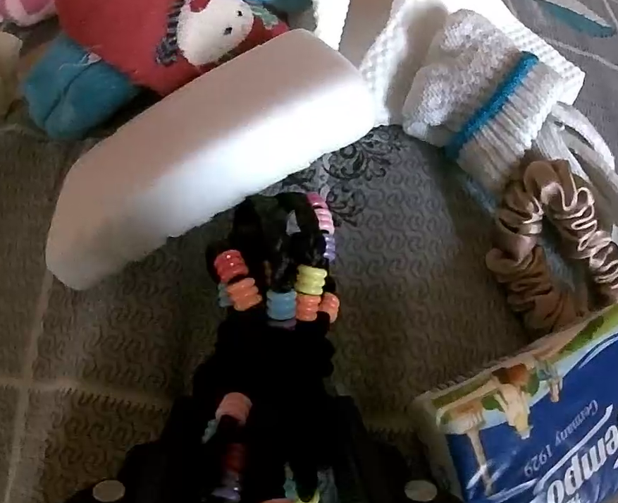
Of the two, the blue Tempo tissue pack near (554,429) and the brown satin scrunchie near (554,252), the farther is the brown satin scrunchie.
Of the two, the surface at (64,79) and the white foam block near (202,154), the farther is the surface at (64,79).
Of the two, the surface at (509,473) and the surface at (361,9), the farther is the surface at (361,9).
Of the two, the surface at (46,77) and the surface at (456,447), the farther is the surface at (46,77).
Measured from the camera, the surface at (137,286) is 13.5 centimeters away.
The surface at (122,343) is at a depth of 12.7 centimeters.
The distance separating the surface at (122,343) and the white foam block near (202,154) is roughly 6.6 centimeters.
